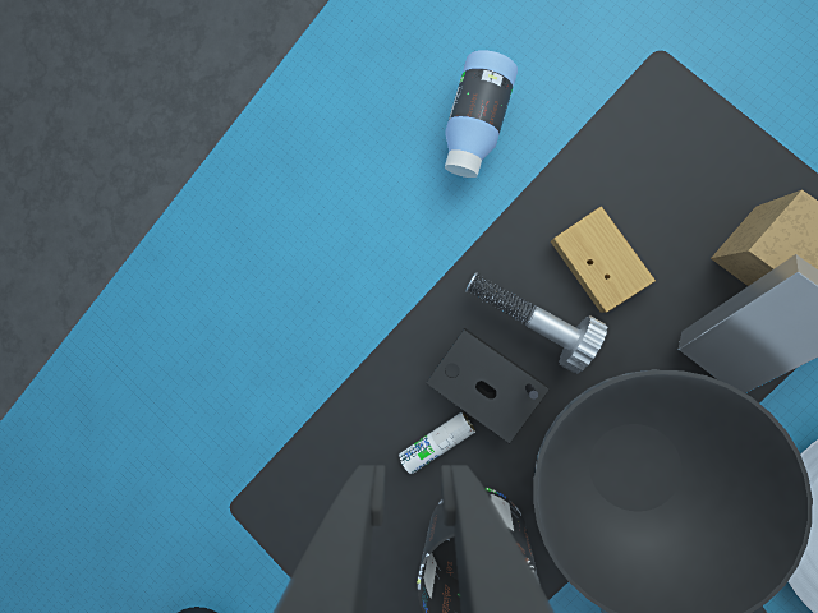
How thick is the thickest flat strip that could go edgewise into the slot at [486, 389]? 0.01 m
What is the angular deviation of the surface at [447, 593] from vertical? 0 degrees
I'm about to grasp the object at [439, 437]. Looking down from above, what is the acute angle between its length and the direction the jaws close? 35 degrees
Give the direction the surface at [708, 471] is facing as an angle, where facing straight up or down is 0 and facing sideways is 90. 37 degrees
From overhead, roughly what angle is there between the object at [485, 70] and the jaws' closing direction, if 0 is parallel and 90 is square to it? 73 degrees
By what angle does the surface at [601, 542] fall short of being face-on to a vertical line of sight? 46 degrees
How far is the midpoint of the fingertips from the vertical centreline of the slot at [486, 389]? 0.04 m
